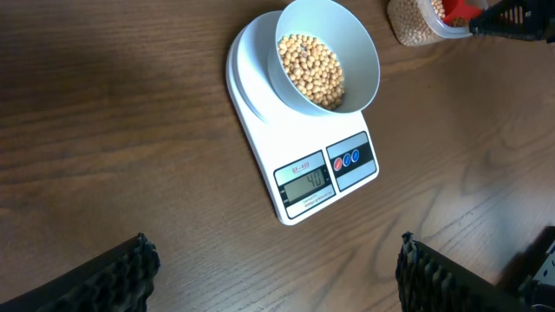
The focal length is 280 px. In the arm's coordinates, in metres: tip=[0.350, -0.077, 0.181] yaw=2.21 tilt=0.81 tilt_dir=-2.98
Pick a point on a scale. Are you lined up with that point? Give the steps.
Scale: at (315, 155)
Spot straight below the gripper: (188, 236)
Error right in the image ≈ 0.127 m
Error up in the image ≈ 0.087 m
Image right, in the arm's axes = (cos(yaw), sin(yaw)) = (cos(2.21), sin(2.21)) = (-0.597, 0.803)
Image up, in the arm's axes = (-sin(yaw), cos(yaw)) = (-0.803, -0.597)
Move = error right * image right + error up * image up = 0.127 * (-0.597, 0.803) + 0.087 * (-0.803, -0.597) = (-0.146, 0.050) m
Target = tip + move = (0.350, -0.077) + (-0.146, 0.050) = (0.204, -0.027) m
Length of the move = sqrt((-0.146)^2 + 0.050^2) = 0.154 m
Lined up (within 0.02 m)? 0.154 >= 0.02, so no
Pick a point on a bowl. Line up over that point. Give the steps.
Bowl: at (316, 18)
Spot straight below the gripper: (188, 236)
Error right in the image ≈ 0.101 m
Error up in the image ≈ 0.224 m
Image right, in the arm's axes = (cos(yaw), sin(yaw)) = (cos(2.21), sin(2.21)) = (-0.597, 0.803)
Image up, in the arm's axes = (-sin(yaw), cos(yaw)) = (-0.803, -0.597)
Move = error right * image right + error up * image up = 0.101 * (-0.597, 0.803) + 0.224 * (-0.803, -0.597) = (-0.240, -0.053) m
Target = tip + move = (0.350, -0.077) + (-0.240, -0.053) = (0.110, -0.130) m
Length of the move = sqrt((-0.240)^2 + (-0.053)^2) = 0.246 m
Lined up before moving (within 0.02 m)? 0.246 >= 0.02, so no
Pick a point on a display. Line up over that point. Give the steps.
Display: at (310, 181)
Spot straight below the gripper: (188, 236)
Error right in the image ≈ 0.123 m
Error up in the image ≈ 0.058 m
Image right, in the arm's axes = (cos(yaw), sin(yaw)) = (cos(2.21), sin(2.21)) = (-0.597, 0.803)
Image up, in the arm's axes = (-sin(yaw), cos(yaw)) = (-0.803, -0.597)
Move = error right * image right + error up * image up = 0.123 * (-0.597, 0.803) + 0.058 * (-0.803, -0.597) = (-0.120, 0.064) m
Target = tip + move = (0.350, -0.077) + (-0.120, 0.064) = (0.230, -0.013) m
Length of the move = sqrt((-0.120)^2 + 0.064^2) = 0.136 m
Lined up before moving (within 0.02 m)? 0.136 >= 0.02, so no
